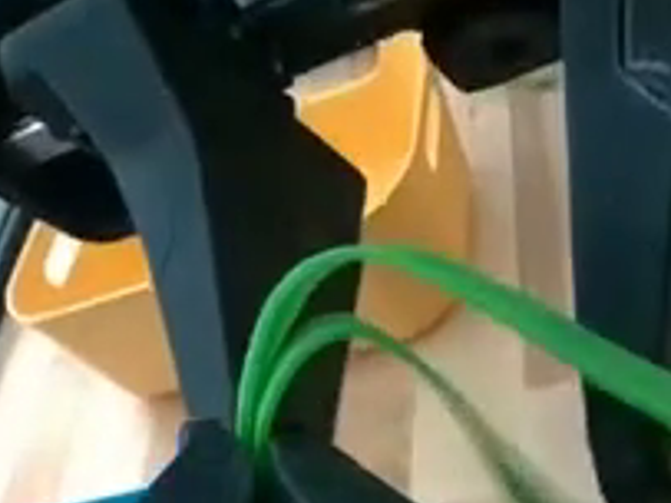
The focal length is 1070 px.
For this image, determine the depth of point <553, 299>. Use centimetres. Write numbers in words. forty-four centimetres
For this image, determine the depth of point <44, 233>. Use centimetres. Write numbers in words. fifty-one centimetres
For this image, determine the depth of point <199, 38>. Use centimetres. Write numbers in words. fifteen centimetres
For this image, determine the depth of point <414, 329>. Use centimetres. Write numbers in words. forty-five centimetres
For this image, determine the depth of point <170, 150>. Use centimetres. Write numbers in words. fourteen centimetres
For this image, determine the depth of point <666, 362>. Use centimetres. Write numbers in words. ten centimetres
Camera-to-point <457, 332> range in centimetres? Write numbers in words. forty-five centimetres
Estimate the distance that separates point <553, 299> and point <414, 329>. Use centimetres. Write numbers in words. six centimetres
